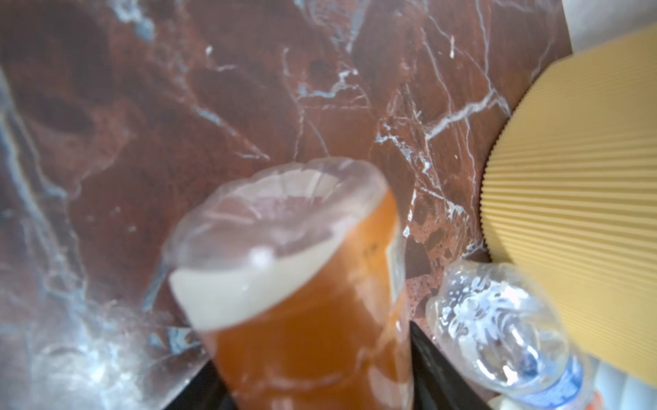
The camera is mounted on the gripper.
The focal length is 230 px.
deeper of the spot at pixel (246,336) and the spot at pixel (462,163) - The spot at pixel (462,163).
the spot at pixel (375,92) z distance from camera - 12.0 centimetres.
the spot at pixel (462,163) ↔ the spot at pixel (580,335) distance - 14.3 centimetres.
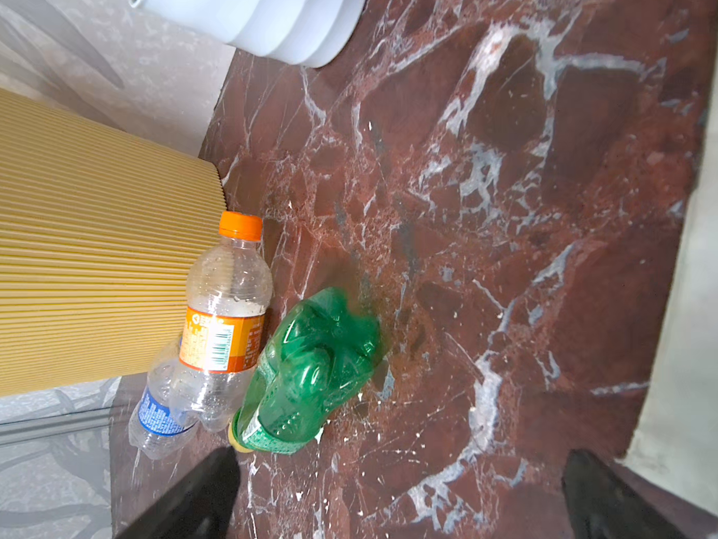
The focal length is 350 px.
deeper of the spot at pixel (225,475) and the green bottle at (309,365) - The green bottle at (309,365).
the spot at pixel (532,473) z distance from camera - 13.4 centimetres.
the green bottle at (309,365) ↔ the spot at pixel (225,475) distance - 8.1 centimetres.
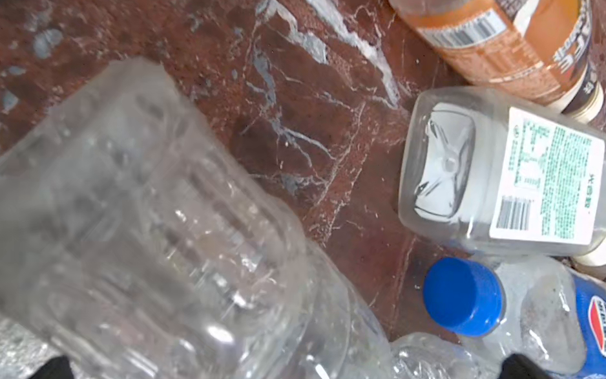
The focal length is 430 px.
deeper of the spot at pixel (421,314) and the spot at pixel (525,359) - The spot at pixel (421,314).
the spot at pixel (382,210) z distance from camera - 21.2 centimetres.
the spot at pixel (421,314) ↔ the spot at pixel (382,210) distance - 6.4 centimetres.
